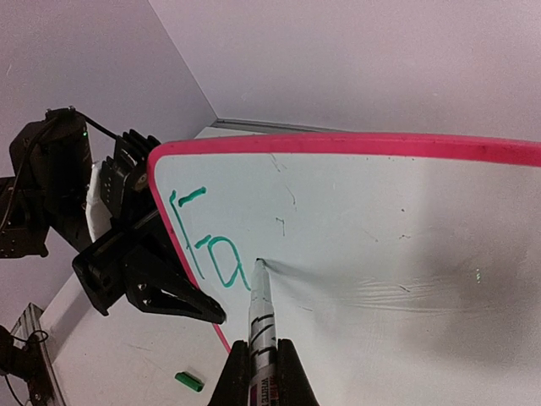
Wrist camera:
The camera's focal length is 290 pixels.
Q1. Tell me the distance from the viewpoint to the marker at (260,315). I need it in mm.
A1. Looks like 110 mm.

Q2. Estimate the camera's range to point (344,120). I need it in mm.
A2. Close to 551 mm.

Q3. depth of point (384,234)
I need it in mm.
A3. It's about 96 mm away.

Q4. Compare point (489,134) with point (240,363): which one is closer to the camera?
A4. Closer: point (240,363)

